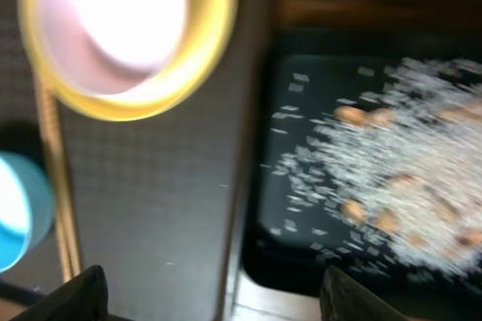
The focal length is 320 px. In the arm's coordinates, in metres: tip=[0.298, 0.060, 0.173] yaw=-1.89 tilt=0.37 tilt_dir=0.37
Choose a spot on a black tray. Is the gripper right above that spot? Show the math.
Black tray: at (324, 53)
Going straight down, the gripper lands at: (263, 188)
Offset right in the image ≈ 0.043 m
Offset up in the image ≈ 0.106 m
Image right, in the arm's axes = (cos(yaw), sin(yaw)) = (cos(-1.89), sin(-1.89)) = (-0.314, -0.949)
Image up, in the arm's axes = (-sin(yaw), cos(yaw)) = (0.949, -0.314)
Move = offset right × image right + offset up × image up = 0.043 × (-0.314, -0.949) + 0.106 × (0.949, -0.314) = (0.087, -0.074) m
New position = tip + move = (0.298, 0.060) + (0.087, -0.074) = (0.385, -0.014) m
Distance to move = √(0.087² + (-0.074)²) = 0.114 m
Lined up (within 0.02 m)? 0.114 ≥ 0.02, so no
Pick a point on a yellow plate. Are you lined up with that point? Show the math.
Yellow plate: at (124, 107)
Going straight down, the gripper lands at: (263, 188)
Offset right in the image ≈ -0.118 m
Offset up in the image ≈ 0.066 m
Image right, in the arm's axes = (cos(yaw), sin(yaw)) = (cos(-1.89), sin(-1.89)) = (-0.314, -0.949)
Image up, in the arm's axes = (-sin(yaw), cos(yaw)) = (0.949, -0.314)
Move = offset right × image right + offset up × image up = -0.118 × (-0.314, -0.949) + 0.066 × (0.949, -0.314) = (0.100, 0.091) m
New position = tip + move = (0.298, 0.060) + (0.100, 0.091) = (0.398, 0.151) m
Distance to move = √(0.100² + 0.091²) = 0.135 m
Lined up (within 0.02 m)? 0.135 ≥ 0.02, so no
